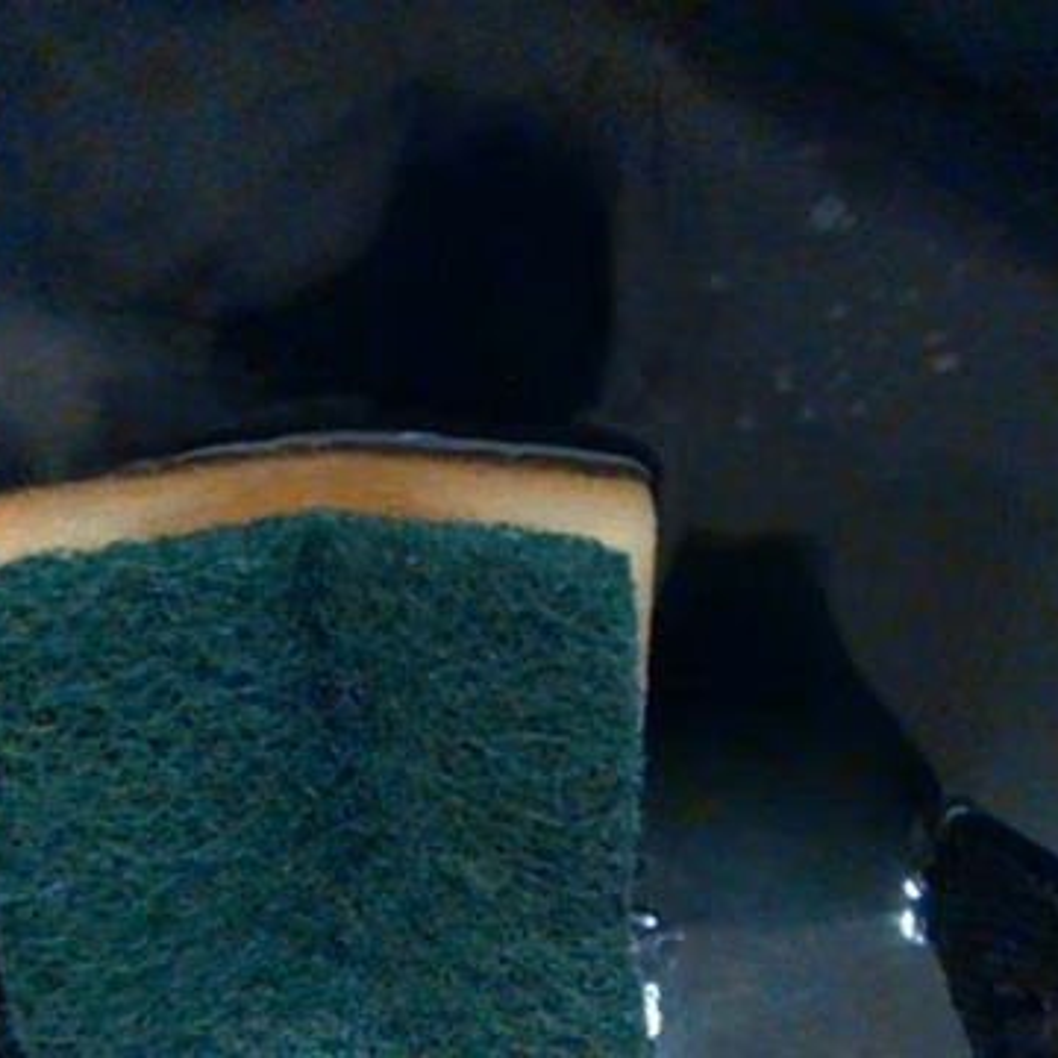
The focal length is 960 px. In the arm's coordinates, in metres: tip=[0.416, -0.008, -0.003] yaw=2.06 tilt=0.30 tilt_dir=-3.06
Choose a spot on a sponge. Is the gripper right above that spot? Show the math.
Sponge: pixel (292, 768)
Spot straight below the gripper: (527, 881)
Error right in the picture ≈ -0.021 m
Error up in the picture ≈ 0.019 m
Picture right, in the arm's axes = (cos(yaw), sin(yaw)) = (cos(2.06), sin(2.06)) = (-0.470, 0.883)
Picture up, in the arm's axes = (-sin(yaw), cos(yaw)) = (-0.883, -0.470)
Move = error right × picture right + error up × picture up = -0.021 × (-0.470, 0.883) + 0.019 × (-0.883, -0.470) = (-0.007, -0.027) m
Target = tip + move = (0.416, -0.008) + (-0.007, -0.027) = (0.409, -0.035) m
Length of the move = √((-0.007)² + (-0.027)²) = 0.028 m
Lined up (within 0.02 m)? 0.028 ≥ 0.02, so no
